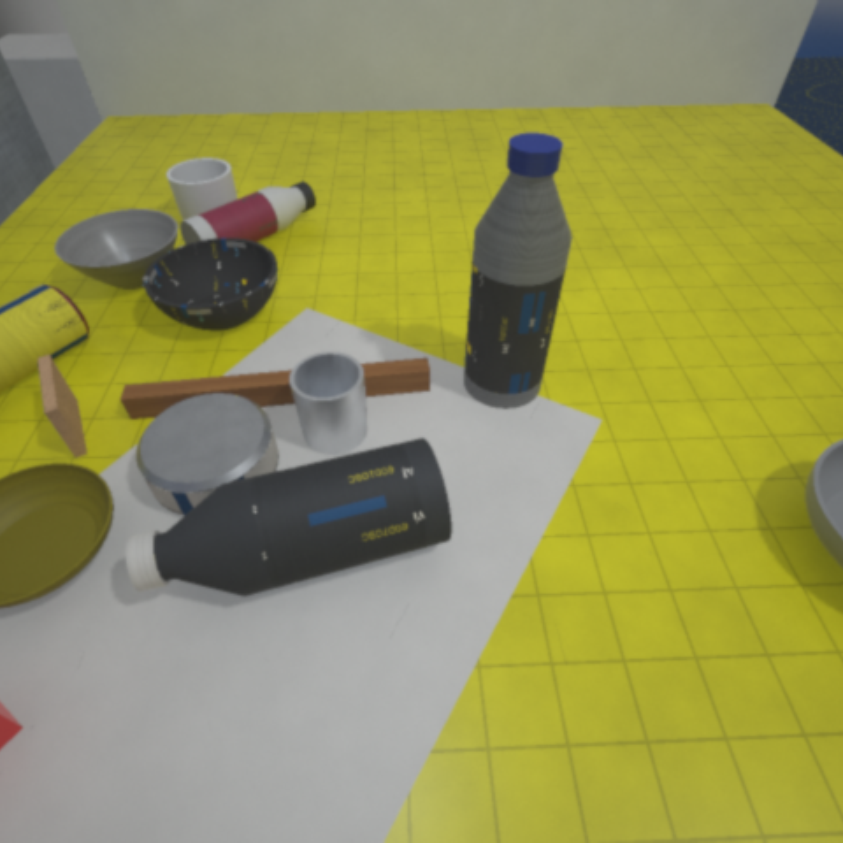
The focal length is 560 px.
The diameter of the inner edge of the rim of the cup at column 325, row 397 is 43 millimeters.
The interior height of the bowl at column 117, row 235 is 44 millimeters.
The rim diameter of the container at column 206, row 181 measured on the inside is 58 millimeters.
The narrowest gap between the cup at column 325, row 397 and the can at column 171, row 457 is 19 millimeters.
